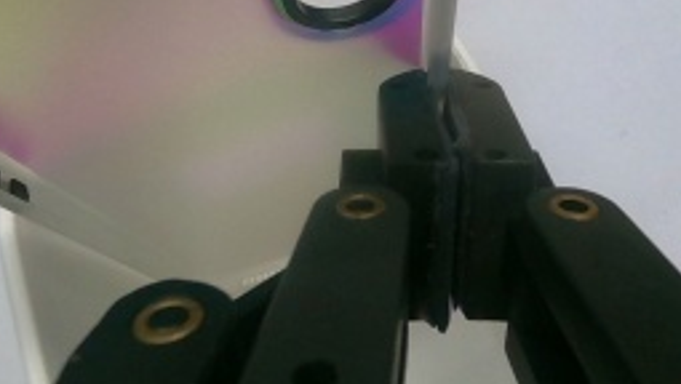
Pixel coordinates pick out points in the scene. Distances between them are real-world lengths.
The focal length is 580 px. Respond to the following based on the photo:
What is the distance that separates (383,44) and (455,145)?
39 millimetres

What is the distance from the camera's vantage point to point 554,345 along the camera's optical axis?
74mm

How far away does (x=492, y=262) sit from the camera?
8.9 cm

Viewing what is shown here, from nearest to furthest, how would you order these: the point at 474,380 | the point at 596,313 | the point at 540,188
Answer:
1. the point at 596,313
2. the point at 540,188
3. the point at 474,380

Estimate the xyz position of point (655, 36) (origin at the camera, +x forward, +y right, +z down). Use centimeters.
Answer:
(21.6, 12.5, -6.2)

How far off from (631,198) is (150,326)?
0.180 metres

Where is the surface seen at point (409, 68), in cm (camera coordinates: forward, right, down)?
(13.0, 1.6, -2.8)

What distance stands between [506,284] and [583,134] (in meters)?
0.139

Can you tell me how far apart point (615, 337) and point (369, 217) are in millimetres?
35

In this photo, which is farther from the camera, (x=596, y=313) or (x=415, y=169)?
(x=415, y=169)

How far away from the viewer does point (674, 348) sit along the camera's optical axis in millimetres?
55

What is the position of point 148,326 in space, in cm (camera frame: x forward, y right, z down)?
(6.6, -2.1, 1.5)

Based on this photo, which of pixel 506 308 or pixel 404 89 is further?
pixel 404 89

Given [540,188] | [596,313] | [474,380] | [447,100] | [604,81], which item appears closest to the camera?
[596,313]

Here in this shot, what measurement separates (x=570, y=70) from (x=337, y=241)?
0.575 ft

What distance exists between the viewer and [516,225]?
8.2 cm

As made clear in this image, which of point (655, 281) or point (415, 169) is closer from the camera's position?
point (655, 281)

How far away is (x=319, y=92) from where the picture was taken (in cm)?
13.7

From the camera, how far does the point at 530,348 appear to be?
0.267 ft

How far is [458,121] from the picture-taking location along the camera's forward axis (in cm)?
9.9

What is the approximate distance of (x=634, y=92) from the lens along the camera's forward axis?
0.209 metres

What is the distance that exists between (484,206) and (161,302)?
47 millimetres

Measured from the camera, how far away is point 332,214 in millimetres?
80
